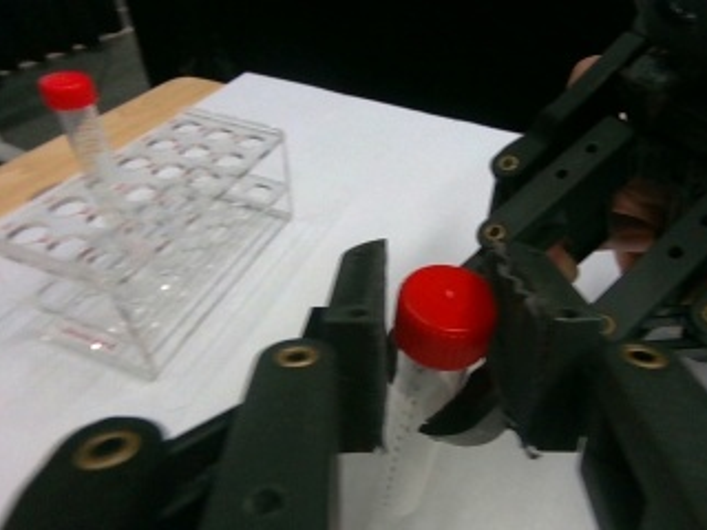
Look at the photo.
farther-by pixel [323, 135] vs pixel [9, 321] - 161 mm
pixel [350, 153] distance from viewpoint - 434 mm
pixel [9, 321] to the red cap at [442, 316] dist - 301 mm
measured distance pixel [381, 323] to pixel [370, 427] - 18 mm
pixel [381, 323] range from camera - 78 mm
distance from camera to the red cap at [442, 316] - 91 mm
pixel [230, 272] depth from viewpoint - 322 mm
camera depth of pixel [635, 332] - 101 mm
